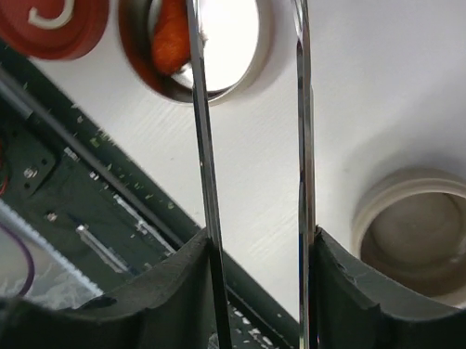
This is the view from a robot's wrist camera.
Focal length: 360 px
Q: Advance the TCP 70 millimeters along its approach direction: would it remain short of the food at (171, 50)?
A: Yep
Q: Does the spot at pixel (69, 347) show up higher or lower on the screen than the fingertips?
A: Lower
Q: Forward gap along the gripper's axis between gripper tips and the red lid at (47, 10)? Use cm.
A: 23.2
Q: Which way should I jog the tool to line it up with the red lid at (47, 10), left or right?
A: left
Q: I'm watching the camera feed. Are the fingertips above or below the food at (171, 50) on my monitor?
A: Below
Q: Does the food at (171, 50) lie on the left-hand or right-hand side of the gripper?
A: left
